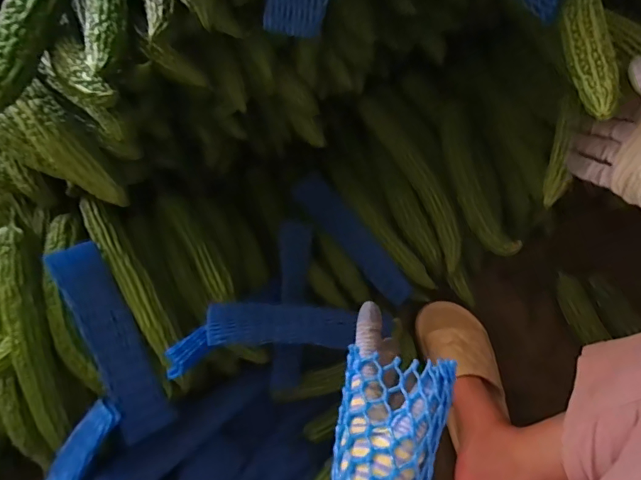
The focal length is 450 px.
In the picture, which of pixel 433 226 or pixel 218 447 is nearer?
pixel 218 447

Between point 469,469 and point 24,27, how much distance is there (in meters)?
0.700

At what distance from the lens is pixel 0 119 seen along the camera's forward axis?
22.83 inches

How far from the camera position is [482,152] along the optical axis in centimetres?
63.5

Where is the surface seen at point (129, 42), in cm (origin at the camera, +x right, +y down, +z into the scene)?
(-20.3, -21.2, 49.9)

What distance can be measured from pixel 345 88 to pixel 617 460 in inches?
21.58

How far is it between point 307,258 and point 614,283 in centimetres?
46.4

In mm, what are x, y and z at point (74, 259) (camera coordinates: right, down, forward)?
(-282, 23, 541)

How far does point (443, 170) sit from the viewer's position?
646 millimetres

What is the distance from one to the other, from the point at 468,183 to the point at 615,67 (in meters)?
0.270

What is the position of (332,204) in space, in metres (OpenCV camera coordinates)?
(0.020, -0.054, 0.682)

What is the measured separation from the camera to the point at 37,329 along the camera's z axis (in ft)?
1.782

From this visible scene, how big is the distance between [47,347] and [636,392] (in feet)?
2.084

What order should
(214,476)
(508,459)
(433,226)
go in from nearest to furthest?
(508,459) < (214,476) < (433,226)

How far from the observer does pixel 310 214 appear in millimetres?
687

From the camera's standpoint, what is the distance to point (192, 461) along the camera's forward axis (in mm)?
570

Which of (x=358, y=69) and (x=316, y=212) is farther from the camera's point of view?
(x=316, y=212)

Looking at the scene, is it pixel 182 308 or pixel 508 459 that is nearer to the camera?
pixel 508 459

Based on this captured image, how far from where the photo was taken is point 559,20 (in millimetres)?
394

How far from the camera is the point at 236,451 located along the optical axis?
589mm

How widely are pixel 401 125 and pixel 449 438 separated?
46.0 cm

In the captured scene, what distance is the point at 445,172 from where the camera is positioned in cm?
64.5

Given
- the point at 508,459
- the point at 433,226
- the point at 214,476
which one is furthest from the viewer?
the point at 433,226
